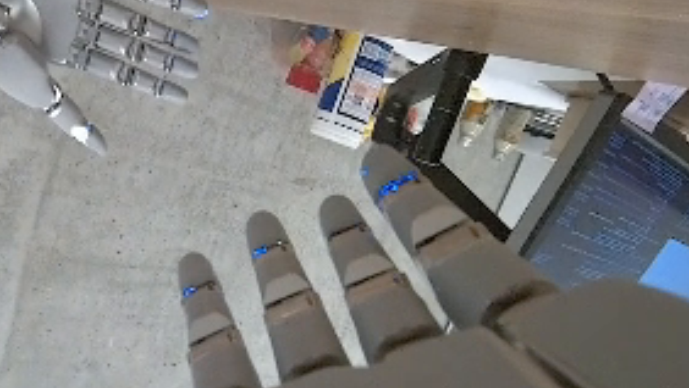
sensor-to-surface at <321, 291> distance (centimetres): 158
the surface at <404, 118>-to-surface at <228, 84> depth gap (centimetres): 15
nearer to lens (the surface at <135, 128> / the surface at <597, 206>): surface at <597, 206>
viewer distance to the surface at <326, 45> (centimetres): 110
